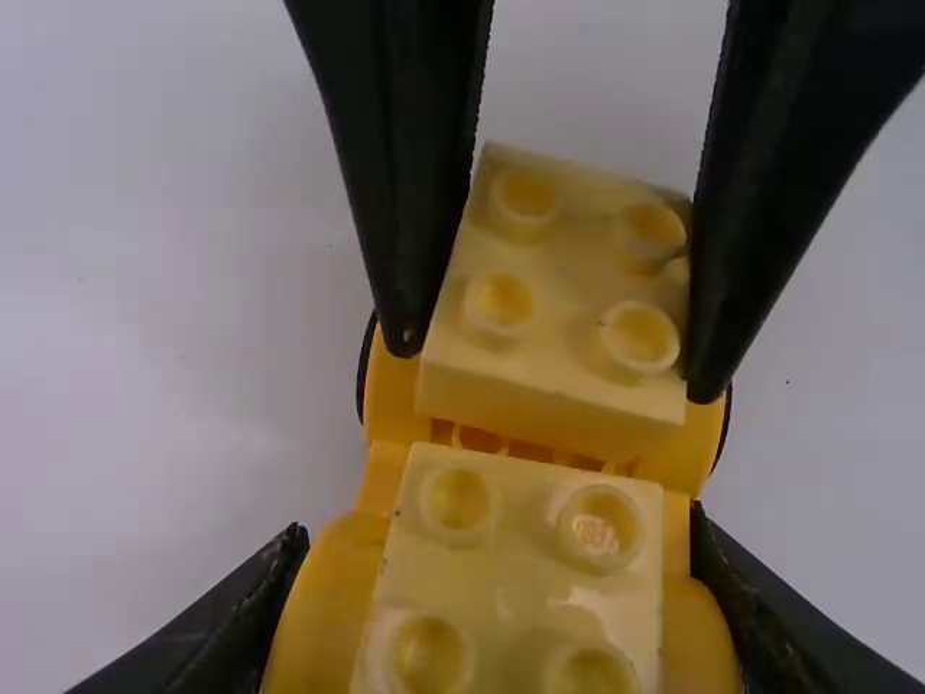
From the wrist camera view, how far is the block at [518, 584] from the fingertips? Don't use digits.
four centimetres
